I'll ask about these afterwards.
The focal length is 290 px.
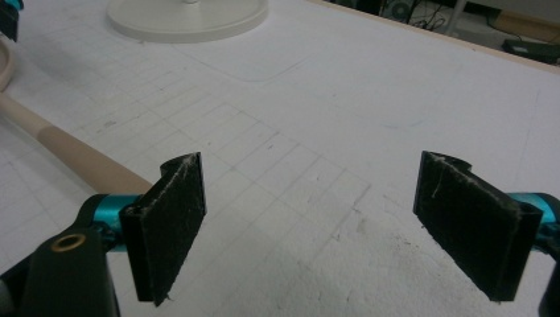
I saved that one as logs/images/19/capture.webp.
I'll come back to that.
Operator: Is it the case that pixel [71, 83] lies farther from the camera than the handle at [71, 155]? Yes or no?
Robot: yes
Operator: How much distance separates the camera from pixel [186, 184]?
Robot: 8.7cm
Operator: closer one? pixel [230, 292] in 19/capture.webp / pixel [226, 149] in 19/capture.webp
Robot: pixel [230, 292] in 19/capture.webp
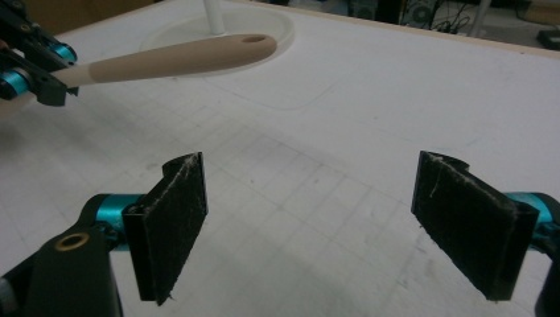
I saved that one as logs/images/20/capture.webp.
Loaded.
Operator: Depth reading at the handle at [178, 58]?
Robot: 15.0cm
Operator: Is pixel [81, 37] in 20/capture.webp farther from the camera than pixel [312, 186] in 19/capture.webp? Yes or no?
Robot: yes
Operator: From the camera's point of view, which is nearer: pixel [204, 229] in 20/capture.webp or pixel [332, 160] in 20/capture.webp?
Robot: pixel [204, 229] in 20/capture.webp
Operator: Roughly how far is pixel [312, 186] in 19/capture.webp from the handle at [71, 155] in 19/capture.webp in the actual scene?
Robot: 15.7cm
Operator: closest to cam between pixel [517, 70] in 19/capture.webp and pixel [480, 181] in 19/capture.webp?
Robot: pixel [480, 181] in 19/capture.webp
